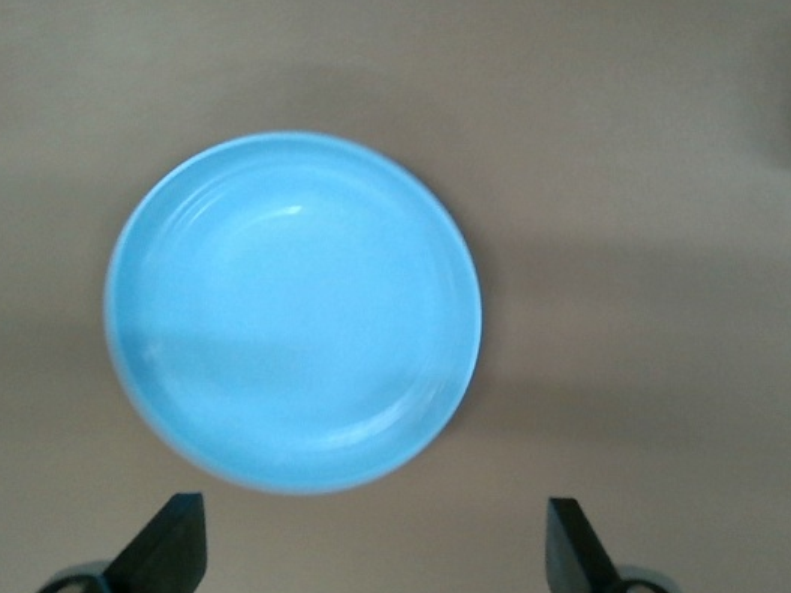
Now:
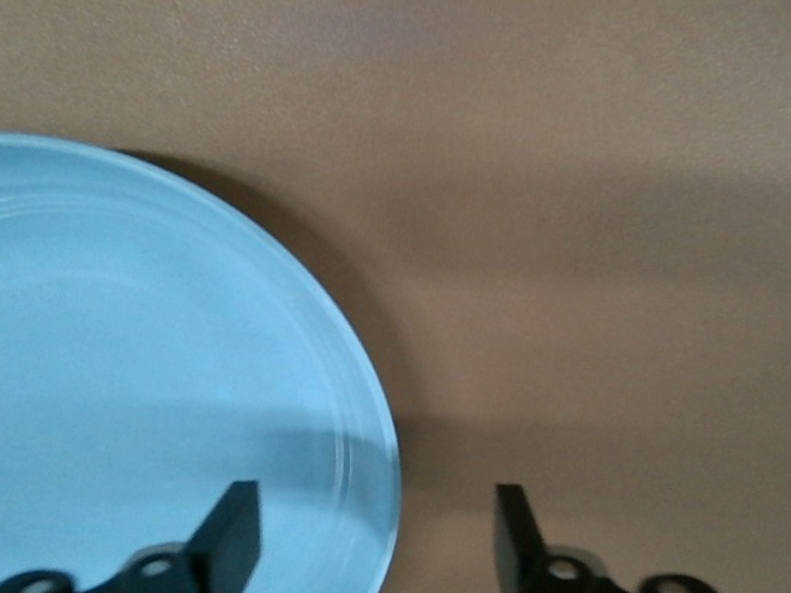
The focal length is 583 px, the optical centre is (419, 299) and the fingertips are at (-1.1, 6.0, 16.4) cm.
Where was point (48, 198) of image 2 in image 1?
[297, 168]
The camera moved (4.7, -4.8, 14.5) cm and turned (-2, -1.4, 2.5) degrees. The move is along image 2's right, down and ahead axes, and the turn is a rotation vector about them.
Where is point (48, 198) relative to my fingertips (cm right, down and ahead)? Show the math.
In image 1: (297, 168)
Lens distortion: small
Without the rotation = (297, 168) rotated by (2, 1.4, -2.5) degrees = (305, 152)
Shift in x = 305 - 48 = 257 px
Pixels from centre = 305 - 419 = -114 px
Depth = (focal length * move right - pixels from centre * move ahead) / shift = (583 * 4.7 - (-114) * 14.5) / 257 = (2740.1 - (-1653)) / 257 = 4393.1 / 257 = 17.1 cm
Right of the camera = (x - centre x) * depth / focal length = (48 - 419) * 17.1 / 583 = -10.9 cm
Down from the camera = (y - centre y) * depth / focal length = (198 - 299) * 17.1 / 583 = -3.0 cm
From the fingertips = (right, down, depth) - fingertips = (-10.9, -3.0, 17.1) - (-1.1, 6.0, 16.4) = (-9.8, -9.0, 0.7) cm
Between the fingers? no
